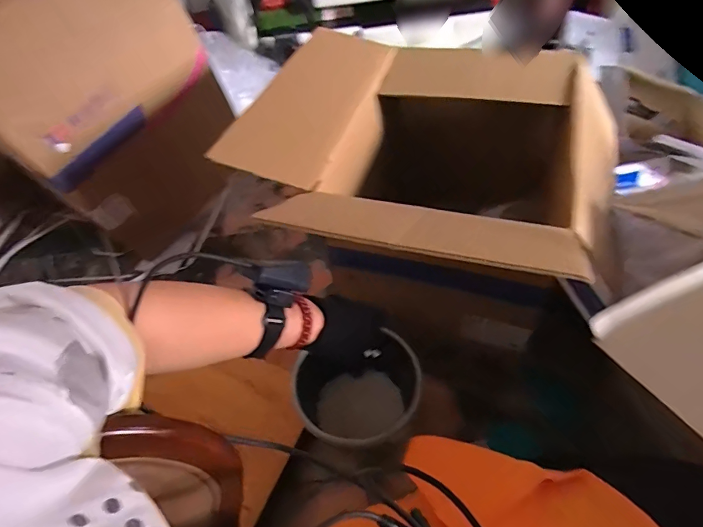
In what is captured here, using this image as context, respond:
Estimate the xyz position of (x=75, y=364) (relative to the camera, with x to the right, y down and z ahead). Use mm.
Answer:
(-150, 55, 228)

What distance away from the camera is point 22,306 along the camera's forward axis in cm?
25.2

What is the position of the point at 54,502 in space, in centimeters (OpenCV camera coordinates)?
(-13.7, 11.0, 19.3)

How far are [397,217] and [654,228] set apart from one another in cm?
38.0

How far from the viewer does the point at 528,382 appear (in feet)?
3.114

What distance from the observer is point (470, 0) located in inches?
76.52

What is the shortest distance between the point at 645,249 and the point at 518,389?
0.458m

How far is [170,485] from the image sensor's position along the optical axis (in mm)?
303

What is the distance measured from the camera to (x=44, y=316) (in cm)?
24.6

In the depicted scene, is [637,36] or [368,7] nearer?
[637,36]

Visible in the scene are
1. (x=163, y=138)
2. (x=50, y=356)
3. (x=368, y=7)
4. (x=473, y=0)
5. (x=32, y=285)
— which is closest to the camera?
(x=50, y=356)

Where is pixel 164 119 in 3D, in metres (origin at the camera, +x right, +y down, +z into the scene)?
(-0.496, -0.381, 1.110)

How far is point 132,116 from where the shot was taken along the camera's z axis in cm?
105.5

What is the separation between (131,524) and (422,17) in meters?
2.165

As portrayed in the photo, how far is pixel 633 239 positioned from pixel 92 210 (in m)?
1.231

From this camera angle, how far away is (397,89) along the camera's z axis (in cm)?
91.0

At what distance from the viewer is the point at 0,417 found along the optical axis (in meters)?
0.182

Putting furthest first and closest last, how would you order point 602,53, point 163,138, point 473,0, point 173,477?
1. point 473,0
2. point 602,53
3. point 163,138
4. point 173,477

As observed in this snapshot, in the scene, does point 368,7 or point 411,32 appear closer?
point 368,7

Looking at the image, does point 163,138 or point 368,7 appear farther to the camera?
point 368,7

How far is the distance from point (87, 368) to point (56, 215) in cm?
148.3

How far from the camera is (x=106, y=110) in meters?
1.010

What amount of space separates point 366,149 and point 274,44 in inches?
40.24
